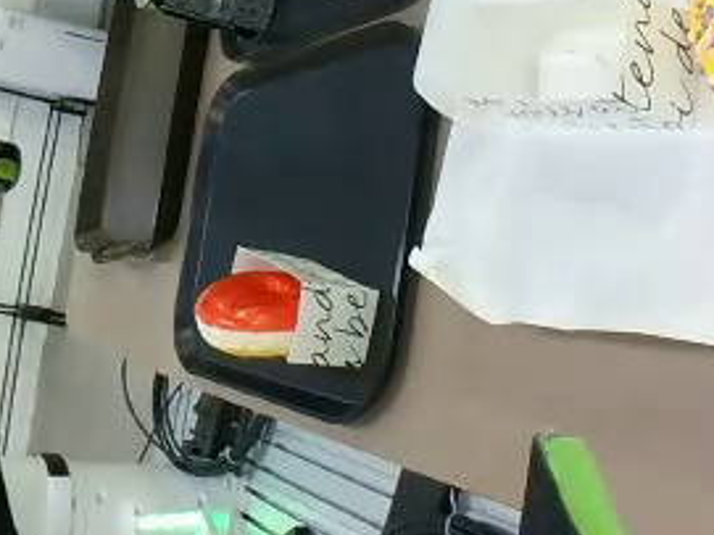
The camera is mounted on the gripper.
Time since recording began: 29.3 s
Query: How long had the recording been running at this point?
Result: The recording had been running for 29.3 seconds.
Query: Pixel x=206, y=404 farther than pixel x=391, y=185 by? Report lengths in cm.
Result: 45.5 centimeters
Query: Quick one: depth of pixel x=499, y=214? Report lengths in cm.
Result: 47.3 centimeters
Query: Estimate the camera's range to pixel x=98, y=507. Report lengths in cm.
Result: 103.7 centimeters
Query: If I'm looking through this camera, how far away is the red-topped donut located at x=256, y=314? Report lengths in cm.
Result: 59.2 centimeters
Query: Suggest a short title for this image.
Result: Glazed donut on a dark tray
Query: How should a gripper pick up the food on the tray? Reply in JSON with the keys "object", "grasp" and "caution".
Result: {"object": "red-topped donut in a paper sleeve", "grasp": "close gently on the sides of the paper sleeve", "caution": "avoid squeezing hard or touching the red topping"}
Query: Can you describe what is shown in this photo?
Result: A red-topped donut, partly in a paper sleeve with black handwriting-style lettering, sits on a dark tray on a brownish table. White paper and more printed paper lie on one side of the tray, and a long brown container is on the other. Cables and other equipment can be seen beyond the table's edge.
